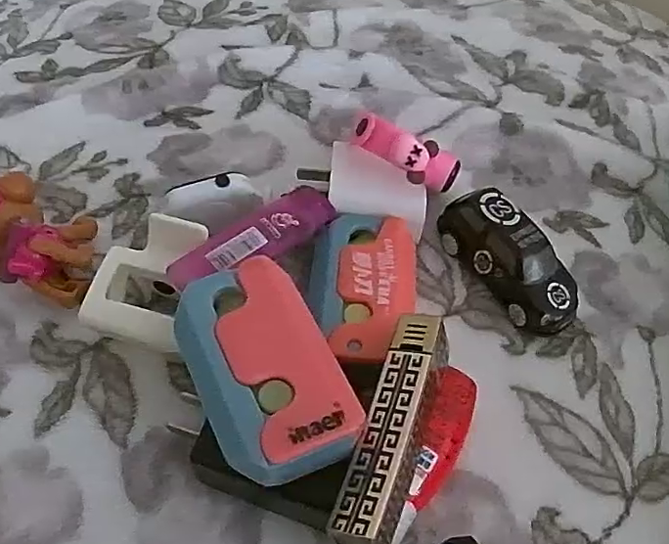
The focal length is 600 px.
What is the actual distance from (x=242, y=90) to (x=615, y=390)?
24.7 centimetres

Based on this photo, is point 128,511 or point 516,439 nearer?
point 128,511

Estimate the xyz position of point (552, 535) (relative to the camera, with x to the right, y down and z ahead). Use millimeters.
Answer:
(84, 89, 195)

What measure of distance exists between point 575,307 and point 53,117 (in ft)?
0.909

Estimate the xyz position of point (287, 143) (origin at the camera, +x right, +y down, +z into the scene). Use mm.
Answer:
(-22, -66, 306)

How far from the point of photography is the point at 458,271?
0.263 m

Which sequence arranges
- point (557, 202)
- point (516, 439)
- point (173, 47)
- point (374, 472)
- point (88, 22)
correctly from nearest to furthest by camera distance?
point (374, 472) < point (516, 439) < point (557, 202) < point (173, 47) < point (88, 22)

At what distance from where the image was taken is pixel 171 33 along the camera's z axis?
374mm

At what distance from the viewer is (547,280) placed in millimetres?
242

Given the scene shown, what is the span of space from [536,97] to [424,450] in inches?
9.80

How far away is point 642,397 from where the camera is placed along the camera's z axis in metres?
0.232

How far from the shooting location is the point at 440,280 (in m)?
0.258

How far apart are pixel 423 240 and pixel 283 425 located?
13.5 centimetres

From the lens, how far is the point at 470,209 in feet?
0.828

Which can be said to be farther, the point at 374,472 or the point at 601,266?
the point at 601,266

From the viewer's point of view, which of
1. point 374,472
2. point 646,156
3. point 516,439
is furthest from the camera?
point 646,156

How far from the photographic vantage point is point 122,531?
181 mm

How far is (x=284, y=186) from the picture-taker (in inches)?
11.23

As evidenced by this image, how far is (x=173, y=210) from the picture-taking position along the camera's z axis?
23.9cm

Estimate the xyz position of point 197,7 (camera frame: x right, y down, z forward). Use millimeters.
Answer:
(-87, -193, 398)

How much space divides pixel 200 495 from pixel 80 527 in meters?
0.044

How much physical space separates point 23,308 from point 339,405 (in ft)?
0.501

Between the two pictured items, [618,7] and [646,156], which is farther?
[618,7]
